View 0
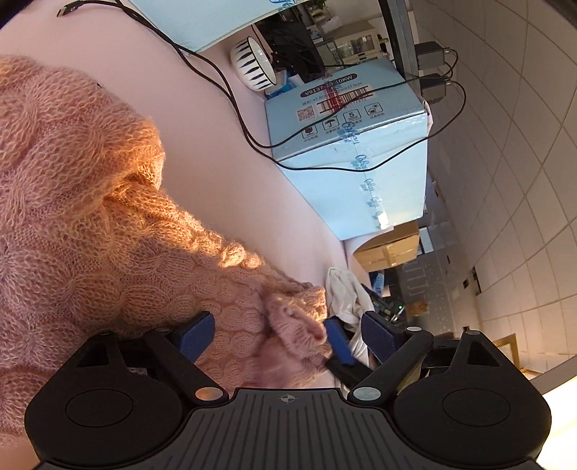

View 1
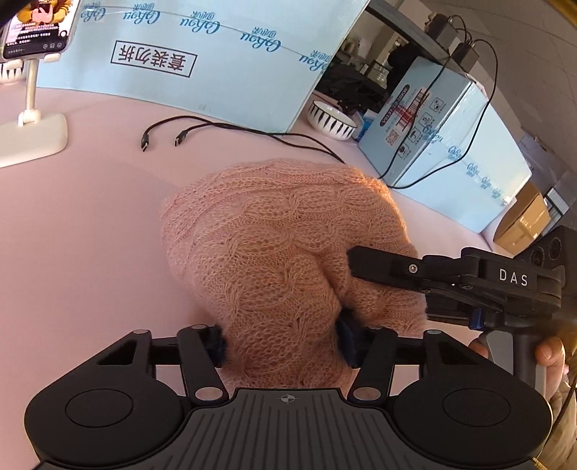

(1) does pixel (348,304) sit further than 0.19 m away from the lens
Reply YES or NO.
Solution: NO
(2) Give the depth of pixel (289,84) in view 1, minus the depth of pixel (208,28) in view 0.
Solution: 0.112 m
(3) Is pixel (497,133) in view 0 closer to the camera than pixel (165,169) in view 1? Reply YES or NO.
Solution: NO
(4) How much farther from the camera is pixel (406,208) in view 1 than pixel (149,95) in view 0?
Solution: 0.285 m
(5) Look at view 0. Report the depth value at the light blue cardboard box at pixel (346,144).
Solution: 0.415 m
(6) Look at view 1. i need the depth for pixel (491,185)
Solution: 0.527 m
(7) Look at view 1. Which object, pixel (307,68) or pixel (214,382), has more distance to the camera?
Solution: pixel (307,68)
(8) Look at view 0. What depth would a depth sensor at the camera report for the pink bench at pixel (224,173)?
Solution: 0.278 m
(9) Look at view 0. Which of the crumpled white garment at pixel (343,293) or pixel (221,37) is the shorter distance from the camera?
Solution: pixel (221,37)
